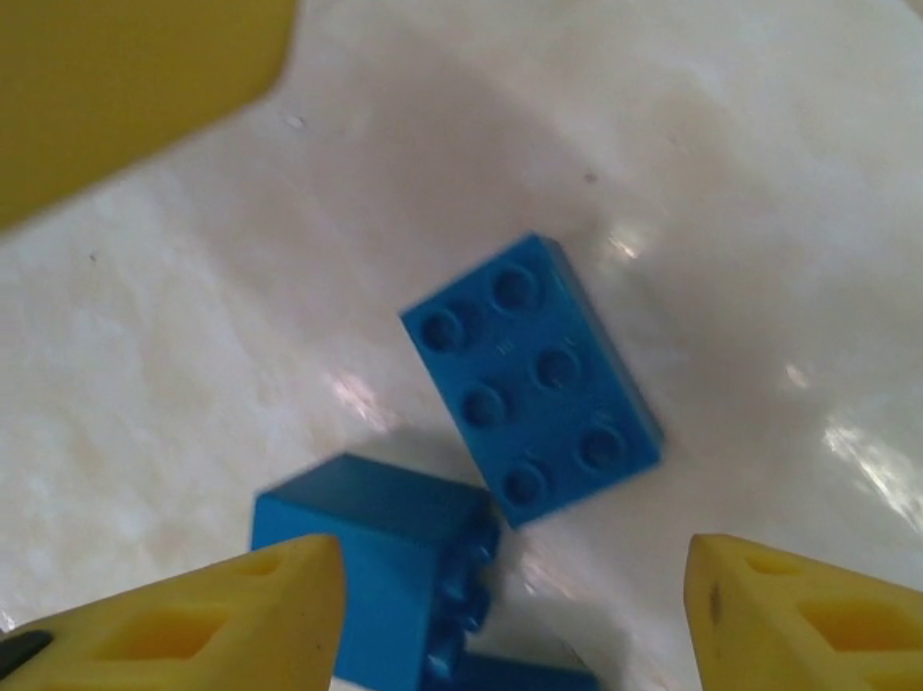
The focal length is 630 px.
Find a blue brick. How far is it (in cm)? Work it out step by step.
Position in the image: (554, 422)
Opposite edges: (472, 271), (593, 492)
Apparent size = sqrt((593 - 472)**2 + (492 - 271)**2) = 252 px
Actual size ~ 4.7 cm
Depth = focal length * actual size / apparent size = 630 * 4.7 / 252 = 11.8 cm
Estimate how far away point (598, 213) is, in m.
0.130
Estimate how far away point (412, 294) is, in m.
0.143
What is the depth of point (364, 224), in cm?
14.5
